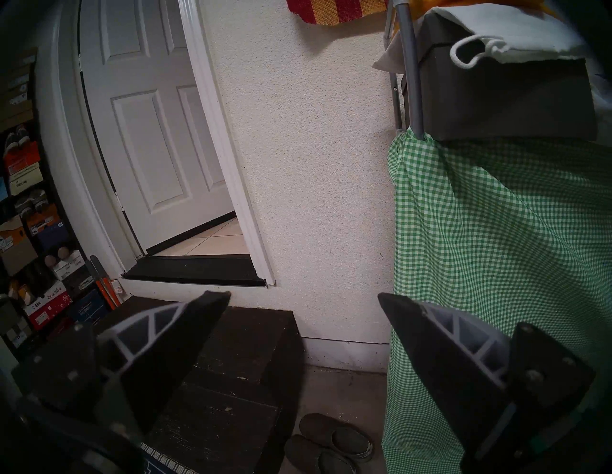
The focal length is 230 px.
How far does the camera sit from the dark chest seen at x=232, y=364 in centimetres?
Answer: 65.7
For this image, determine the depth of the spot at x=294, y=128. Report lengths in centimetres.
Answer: 54.5
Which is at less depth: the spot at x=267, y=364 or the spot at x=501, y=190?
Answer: spot at x=501, y=190
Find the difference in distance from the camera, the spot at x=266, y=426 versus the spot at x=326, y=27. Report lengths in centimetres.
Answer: 19.6
